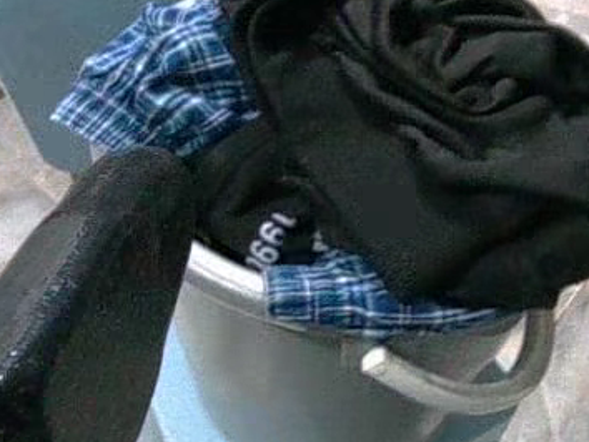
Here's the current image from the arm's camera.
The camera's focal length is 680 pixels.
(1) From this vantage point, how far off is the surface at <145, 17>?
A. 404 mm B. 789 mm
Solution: A
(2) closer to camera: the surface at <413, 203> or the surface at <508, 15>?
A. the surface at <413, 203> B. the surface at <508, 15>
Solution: A
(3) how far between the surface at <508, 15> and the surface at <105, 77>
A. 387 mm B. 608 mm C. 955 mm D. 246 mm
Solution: D
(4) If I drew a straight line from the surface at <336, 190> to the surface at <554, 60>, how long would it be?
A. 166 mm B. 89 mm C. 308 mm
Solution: A
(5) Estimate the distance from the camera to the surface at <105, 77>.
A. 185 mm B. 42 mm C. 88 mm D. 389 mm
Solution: D
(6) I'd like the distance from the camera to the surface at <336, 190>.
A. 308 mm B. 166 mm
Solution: A
